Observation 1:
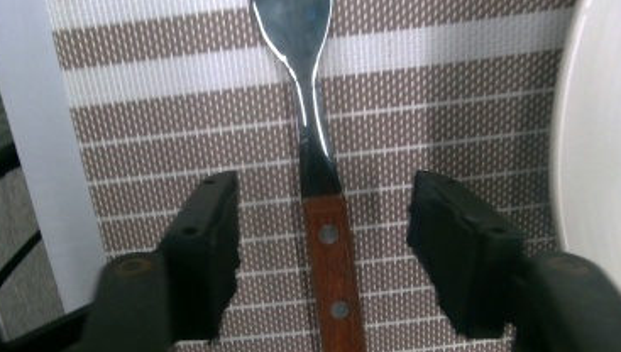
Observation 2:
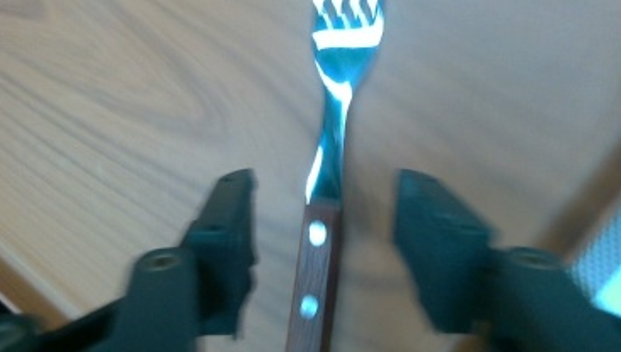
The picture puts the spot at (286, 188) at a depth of 14.2 centimetres.
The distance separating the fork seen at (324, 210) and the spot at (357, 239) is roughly 1.7 centimetres.
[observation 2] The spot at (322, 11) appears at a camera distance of 13.6 centimetres.
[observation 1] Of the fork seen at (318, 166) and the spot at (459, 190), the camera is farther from the fork seen at (318, 166).
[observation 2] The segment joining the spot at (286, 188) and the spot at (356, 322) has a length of 5.6 centimetres.
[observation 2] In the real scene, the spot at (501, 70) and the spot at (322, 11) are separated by 6.5 centimetres, point to point.
